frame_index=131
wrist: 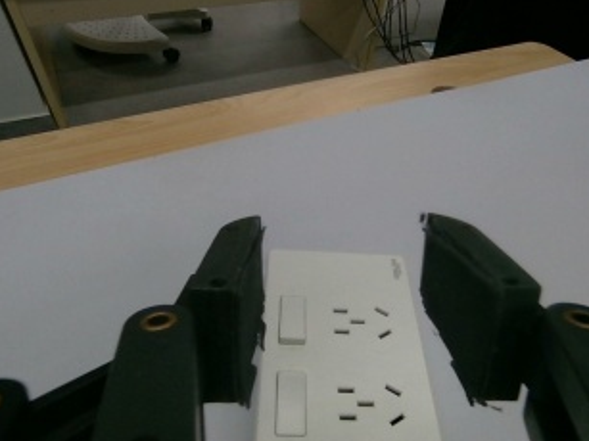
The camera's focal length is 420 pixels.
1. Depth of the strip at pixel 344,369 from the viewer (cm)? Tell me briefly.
Close to 20.6 cm.
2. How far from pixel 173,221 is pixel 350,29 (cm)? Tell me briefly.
Looks like 172.8 cm.
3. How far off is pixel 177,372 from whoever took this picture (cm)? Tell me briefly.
5.8 cm, roughly.
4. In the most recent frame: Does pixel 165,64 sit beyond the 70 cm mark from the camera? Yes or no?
Yes.
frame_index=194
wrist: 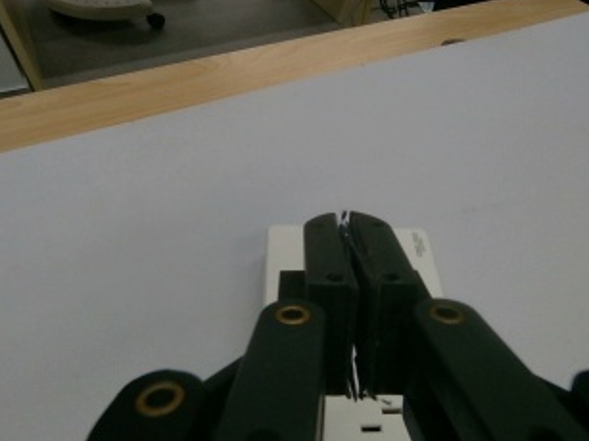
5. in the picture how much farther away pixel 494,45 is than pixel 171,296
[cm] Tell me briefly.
By about 20.7 cm.
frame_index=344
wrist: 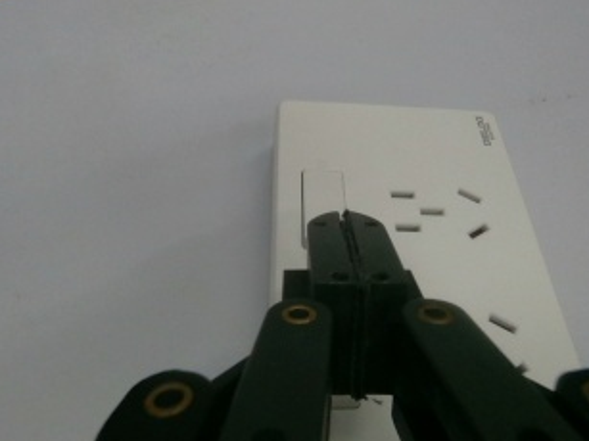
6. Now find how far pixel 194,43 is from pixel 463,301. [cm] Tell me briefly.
Around 17.3 cm.
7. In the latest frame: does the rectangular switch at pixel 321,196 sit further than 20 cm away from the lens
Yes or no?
No.
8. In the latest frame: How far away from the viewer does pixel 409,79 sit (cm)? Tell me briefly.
20.5 cm from the camera.
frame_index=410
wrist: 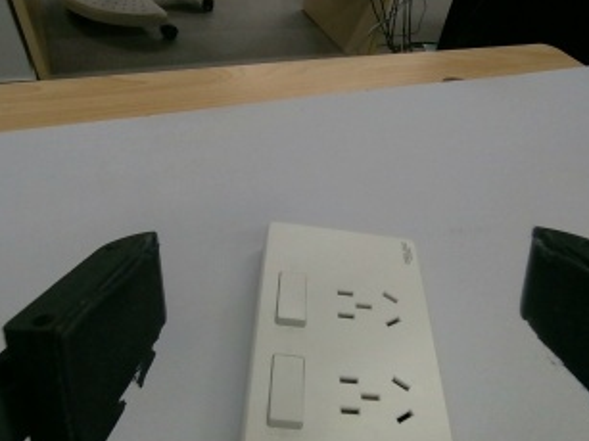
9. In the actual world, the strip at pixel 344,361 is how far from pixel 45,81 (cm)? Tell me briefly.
Around 34.4 cm.
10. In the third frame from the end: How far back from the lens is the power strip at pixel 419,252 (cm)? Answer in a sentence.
I'd estimate 21.1 cm.
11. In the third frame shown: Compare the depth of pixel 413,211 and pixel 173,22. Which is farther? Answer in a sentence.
Pixel 173,22 is the farther one.
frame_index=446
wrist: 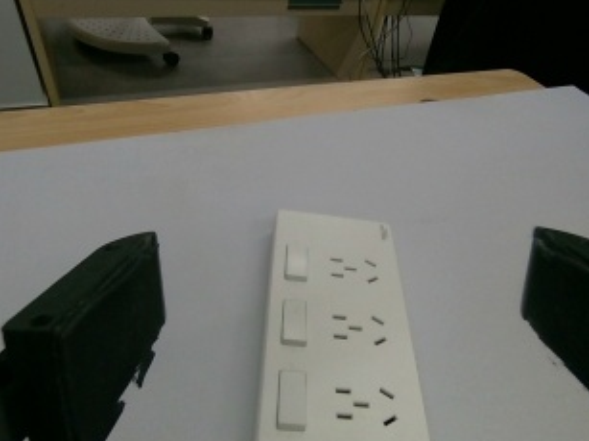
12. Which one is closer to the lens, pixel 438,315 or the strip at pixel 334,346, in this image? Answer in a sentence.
The strip at pixel 334,346 is closest.
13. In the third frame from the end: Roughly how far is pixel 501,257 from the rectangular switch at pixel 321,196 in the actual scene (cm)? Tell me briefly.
5.9 cm or so.
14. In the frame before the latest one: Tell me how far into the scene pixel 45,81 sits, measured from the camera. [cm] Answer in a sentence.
I'd estimate 35.5 cm.
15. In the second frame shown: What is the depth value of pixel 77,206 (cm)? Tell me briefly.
Maybe 24.5 cm.
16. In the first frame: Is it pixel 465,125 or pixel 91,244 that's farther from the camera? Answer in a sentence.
That's pixel 465,125.
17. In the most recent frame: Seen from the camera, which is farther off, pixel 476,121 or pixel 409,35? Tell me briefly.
Pixel 409,35, I'd say.
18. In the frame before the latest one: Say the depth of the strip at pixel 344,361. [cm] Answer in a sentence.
The depth is 18.1 cm.
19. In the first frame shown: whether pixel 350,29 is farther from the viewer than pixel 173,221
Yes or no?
Yes.
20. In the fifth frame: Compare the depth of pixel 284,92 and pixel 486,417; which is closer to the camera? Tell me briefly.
pixel 486,417
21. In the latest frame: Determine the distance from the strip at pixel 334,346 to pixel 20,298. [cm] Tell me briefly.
Around 18.6 cm, point to point.
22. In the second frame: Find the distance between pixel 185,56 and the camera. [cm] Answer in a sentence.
Its depth is about 152.9 cm.
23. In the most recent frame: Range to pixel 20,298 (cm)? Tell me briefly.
Estimated at 24.4 cm.
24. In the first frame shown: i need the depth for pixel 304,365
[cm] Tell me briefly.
Approximately 20.5 cm.
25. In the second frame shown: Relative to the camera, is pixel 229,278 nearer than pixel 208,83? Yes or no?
Yes.
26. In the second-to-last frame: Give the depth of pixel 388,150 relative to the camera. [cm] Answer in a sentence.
I'd estimate 33.6 cm.
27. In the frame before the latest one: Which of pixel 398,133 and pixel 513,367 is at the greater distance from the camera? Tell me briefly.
Pixel 398,133, I'd say.
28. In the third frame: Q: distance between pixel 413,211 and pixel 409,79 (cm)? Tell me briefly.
Best guess: 10.0 cm.
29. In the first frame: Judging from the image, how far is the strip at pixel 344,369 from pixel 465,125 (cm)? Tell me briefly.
Looks like 31.0 cm.
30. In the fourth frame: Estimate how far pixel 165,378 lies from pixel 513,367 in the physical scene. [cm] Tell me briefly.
roughly 17.9 cm
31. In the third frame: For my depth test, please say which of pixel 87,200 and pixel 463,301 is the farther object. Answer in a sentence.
Pixel 87,200 is the more distant one.
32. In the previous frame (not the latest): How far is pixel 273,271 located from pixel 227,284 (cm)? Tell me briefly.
Close to 3.4 cm.
